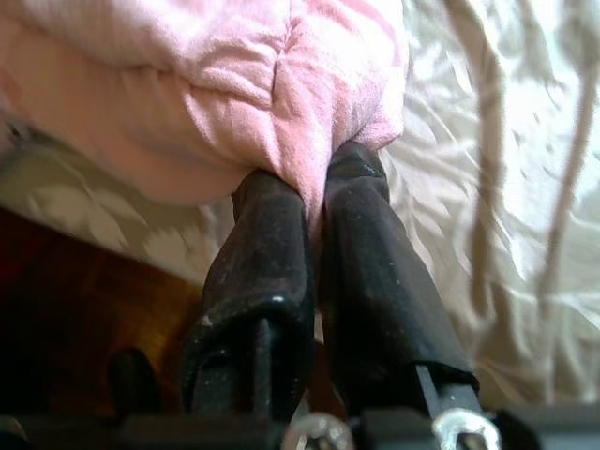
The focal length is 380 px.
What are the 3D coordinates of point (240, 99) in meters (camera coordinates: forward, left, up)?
(0.079, 0.012, 0.025)

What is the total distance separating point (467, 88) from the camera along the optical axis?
0.27m

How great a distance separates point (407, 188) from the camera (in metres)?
0.26

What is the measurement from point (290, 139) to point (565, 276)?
0.27 m

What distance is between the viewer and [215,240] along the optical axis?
0.885 feet

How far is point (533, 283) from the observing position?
25.5 cm

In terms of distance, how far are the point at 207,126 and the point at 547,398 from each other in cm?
31.3

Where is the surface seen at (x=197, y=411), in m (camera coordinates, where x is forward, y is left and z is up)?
(0.066, 0.017, -0.034)

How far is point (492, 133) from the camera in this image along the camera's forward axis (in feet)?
0.88

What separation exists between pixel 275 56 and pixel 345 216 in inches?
1.64

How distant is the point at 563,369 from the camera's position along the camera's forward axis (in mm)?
258

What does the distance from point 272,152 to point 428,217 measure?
0.21m

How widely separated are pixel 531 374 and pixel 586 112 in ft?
0.63

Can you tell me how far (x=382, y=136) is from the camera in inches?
4.46

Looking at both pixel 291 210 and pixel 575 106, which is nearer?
pixel 291 210

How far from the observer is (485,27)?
27.6 cm

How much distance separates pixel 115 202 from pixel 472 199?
255 millimetres

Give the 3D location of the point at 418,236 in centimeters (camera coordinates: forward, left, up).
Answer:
(26.1, -8.6, -1.2)

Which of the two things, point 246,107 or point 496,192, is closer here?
point 246,107

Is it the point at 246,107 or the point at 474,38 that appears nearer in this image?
the point at 246,107

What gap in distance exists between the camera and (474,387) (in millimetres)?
71
